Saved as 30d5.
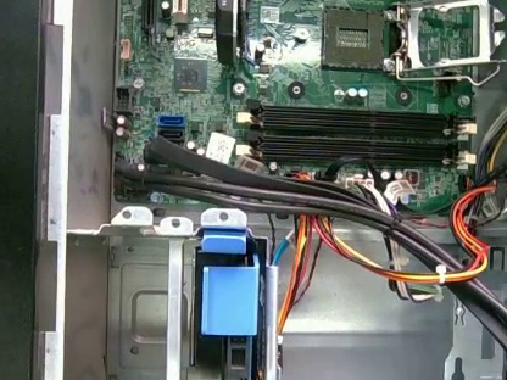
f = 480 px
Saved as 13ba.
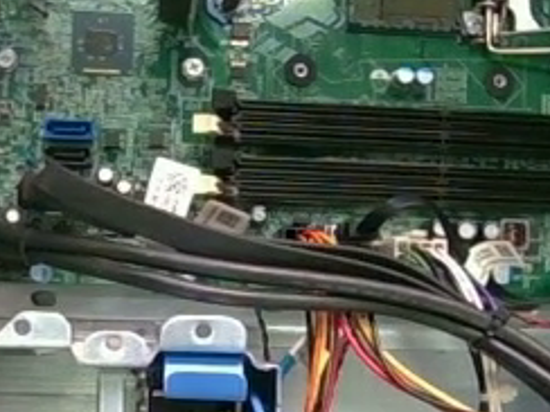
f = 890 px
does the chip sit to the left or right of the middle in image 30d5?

Right

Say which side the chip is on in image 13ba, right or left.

Left

